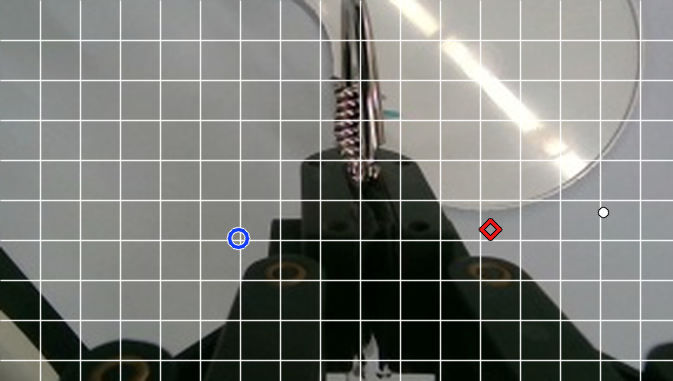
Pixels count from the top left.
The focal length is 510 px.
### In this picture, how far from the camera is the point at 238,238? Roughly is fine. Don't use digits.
thirty-three centimetres

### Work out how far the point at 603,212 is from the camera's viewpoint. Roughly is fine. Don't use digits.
thirty centimetres

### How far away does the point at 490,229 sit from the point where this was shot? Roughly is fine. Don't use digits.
thirty-one centimetres

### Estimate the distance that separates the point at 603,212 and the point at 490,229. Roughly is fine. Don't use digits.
six centimetres

